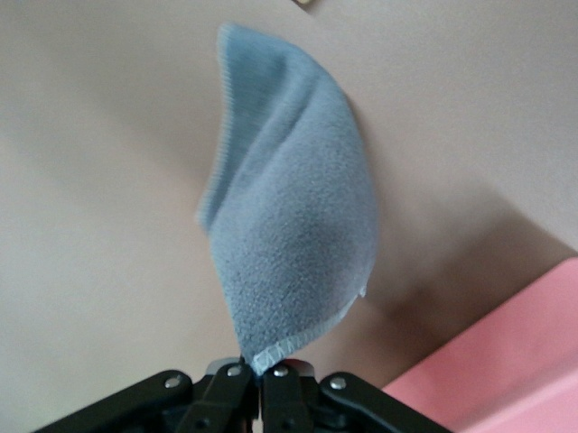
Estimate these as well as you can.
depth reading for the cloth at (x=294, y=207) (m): 0.16
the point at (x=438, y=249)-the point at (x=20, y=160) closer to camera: point at (x=438, y=249)
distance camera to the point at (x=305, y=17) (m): 0.25
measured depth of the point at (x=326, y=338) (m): 0.34
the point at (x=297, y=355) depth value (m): 0.35
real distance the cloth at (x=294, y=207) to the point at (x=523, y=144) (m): 0.18
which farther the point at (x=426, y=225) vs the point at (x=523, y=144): point at (x=426, y=225)
